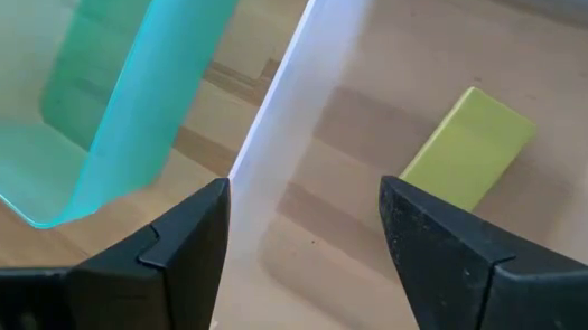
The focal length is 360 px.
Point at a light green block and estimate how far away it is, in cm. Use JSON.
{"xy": [475, 143], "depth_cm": 15.1}
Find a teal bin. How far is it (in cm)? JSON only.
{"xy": [82, 11], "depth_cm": 23.9}
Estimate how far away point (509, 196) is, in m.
0.16
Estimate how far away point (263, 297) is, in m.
0.19
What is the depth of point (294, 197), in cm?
19.0
